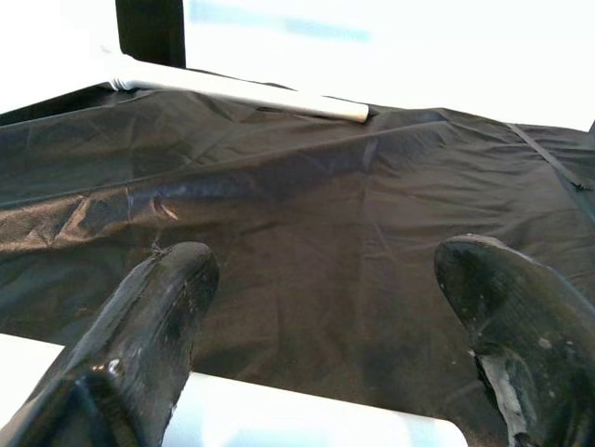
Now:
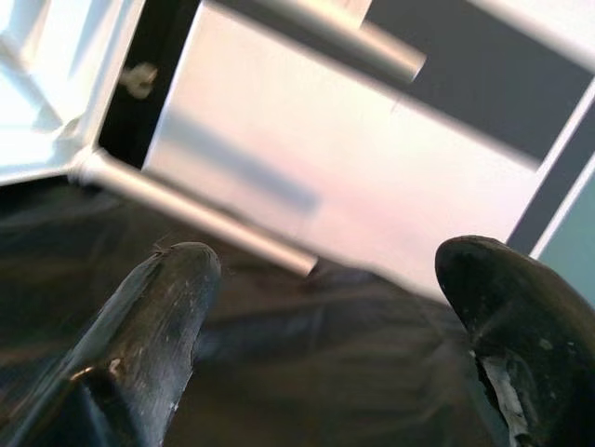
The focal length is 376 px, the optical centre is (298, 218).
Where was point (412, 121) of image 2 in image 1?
out of view
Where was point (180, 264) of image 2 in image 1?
on the gripper
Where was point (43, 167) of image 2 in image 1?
[73, 73]
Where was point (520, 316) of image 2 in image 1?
on the gripper
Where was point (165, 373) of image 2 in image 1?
on the gripper
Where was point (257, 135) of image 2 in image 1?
out of view
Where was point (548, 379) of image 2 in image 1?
on the gripper
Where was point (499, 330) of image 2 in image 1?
on the gripper
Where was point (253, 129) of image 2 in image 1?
out of view
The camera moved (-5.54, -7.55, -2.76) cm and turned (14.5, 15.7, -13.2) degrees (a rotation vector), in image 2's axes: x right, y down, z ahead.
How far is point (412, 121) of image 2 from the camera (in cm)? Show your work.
In image 1: out of view, so can't triangulate
Estimated depth ≈ 67.3 cm
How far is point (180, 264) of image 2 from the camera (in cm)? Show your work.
In image 1: it moves with the camera, so can't triangulate
Estimated depth ≈ 7.8 cm
